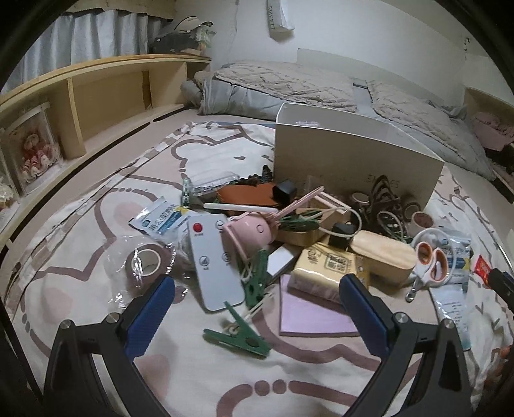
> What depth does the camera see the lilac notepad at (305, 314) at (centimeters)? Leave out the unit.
14.9
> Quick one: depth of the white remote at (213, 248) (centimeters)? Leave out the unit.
16.4
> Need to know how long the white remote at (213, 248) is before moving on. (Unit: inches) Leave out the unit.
3.0
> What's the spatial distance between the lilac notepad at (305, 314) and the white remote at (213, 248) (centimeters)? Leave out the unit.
9.7
